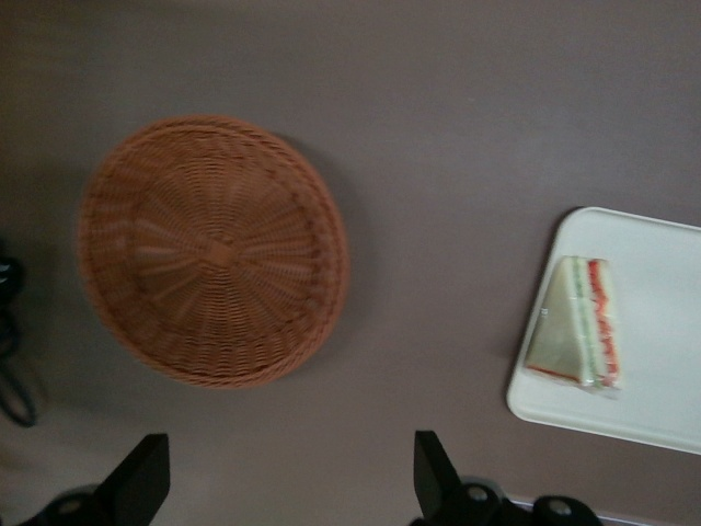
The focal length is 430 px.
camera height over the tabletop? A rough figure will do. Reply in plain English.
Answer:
It's 48 cm up.
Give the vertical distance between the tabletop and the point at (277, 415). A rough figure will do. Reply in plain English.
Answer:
Its height is 0 cm.
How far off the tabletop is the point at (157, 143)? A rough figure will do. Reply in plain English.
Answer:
It's 4 cm up.
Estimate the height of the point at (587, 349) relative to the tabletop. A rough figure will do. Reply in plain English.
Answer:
It's 9 cm up.
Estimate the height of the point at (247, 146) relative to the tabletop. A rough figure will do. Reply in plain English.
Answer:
It's 3 cm up.
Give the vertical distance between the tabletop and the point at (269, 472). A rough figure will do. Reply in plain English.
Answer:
It's 0 cm up.
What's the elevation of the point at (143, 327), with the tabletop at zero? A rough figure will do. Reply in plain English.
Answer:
It's 4 cm up.
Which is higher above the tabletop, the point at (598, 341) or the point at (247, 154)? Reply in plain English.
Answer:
It's the point at (598, 341).
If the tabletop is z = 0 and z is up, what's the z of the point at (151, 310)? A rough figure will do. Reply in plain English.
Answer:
It's 2 cm up.
